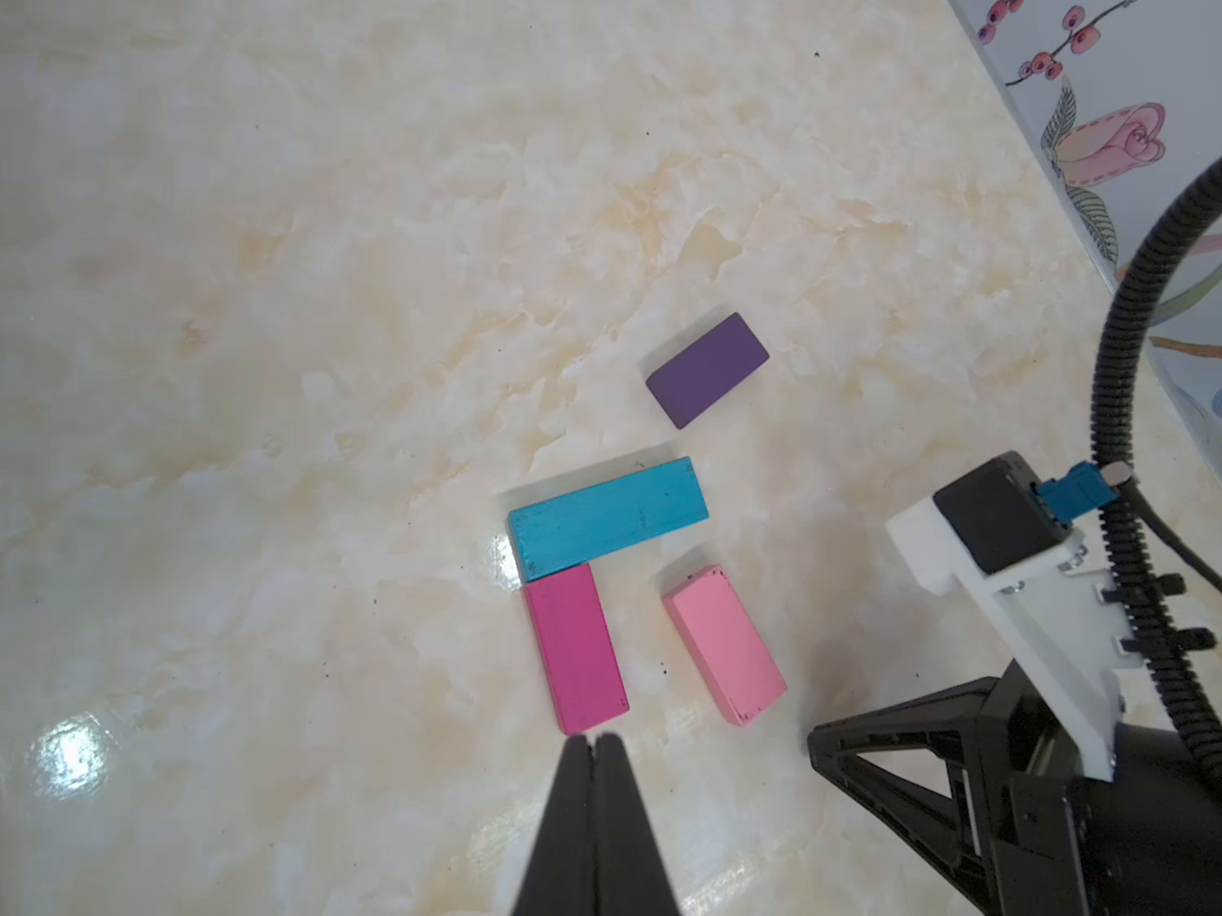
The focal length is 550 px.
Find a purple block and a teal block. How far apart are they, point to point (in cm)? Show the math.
Purple block: at (708, 367), depth ≈ 27.9 cm
Teal block: at (609, 515), depth ≈ 24.9 cm
Offset across the image ≈ 8.4 cm
Depth offset = 27.9 - 24.9 = 3.0 cm
Straight-line distance = √(offset across the image² + depth offset²) = √(8.4² + 3.0²) = 8.9 cm
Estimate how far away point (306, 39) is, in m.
0.28
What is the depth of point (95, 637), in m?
0.21
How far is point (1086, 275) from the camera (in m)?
0.39
